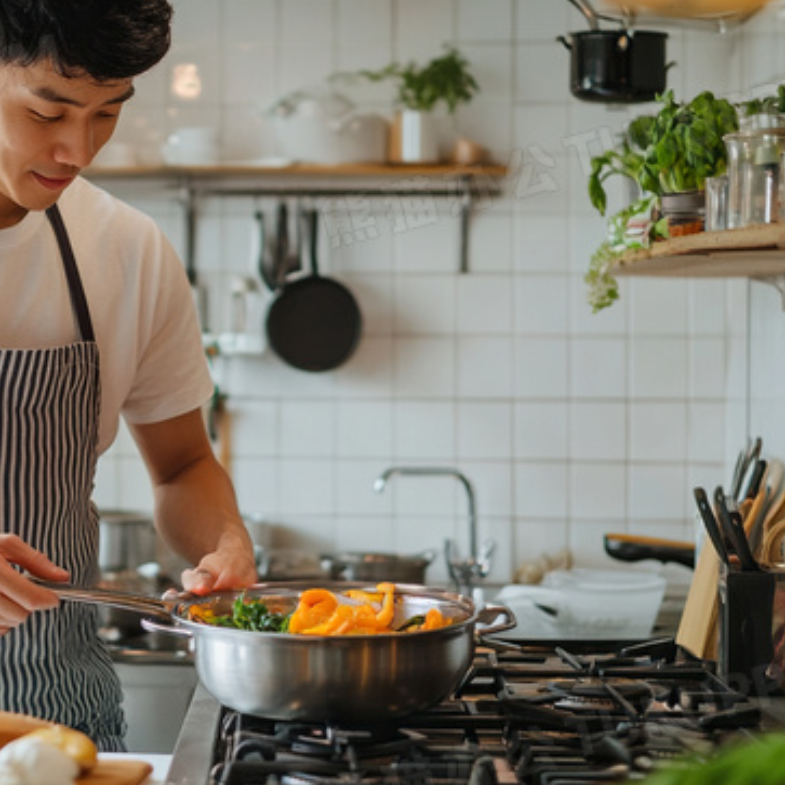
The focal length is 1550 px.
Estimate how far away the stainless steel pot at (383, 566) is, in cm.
320.5
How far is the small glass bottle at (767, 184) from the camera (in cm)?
167.7
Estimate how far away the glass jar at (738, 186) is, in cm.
175.2
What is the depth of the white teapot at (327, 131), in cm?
335.9
